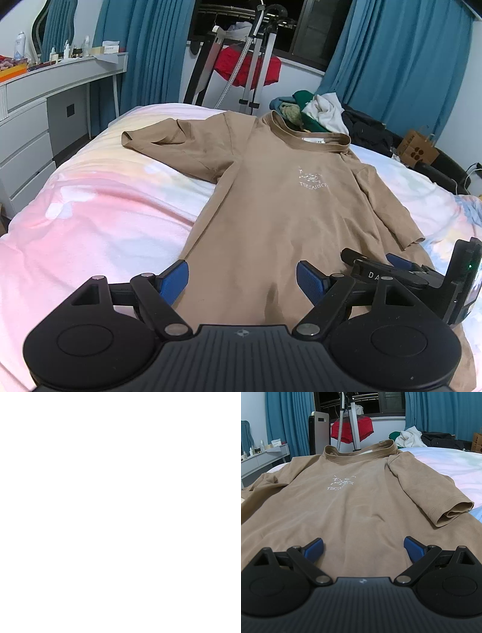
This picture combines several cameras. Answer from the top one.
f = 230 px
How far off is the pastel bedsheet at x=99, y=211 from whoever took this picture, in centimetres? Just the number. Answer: 23
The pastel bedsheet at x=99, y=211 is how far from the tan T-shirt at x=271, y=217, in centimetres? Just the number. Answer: 23
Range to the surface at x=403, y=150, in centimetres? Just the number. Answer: 151
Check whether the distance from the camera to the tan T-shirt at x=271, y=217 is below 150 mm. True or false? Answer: False
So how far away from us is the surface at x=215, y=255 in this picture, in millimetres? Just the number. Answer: 233
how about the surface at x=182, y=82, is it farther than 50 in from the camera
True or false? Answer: True
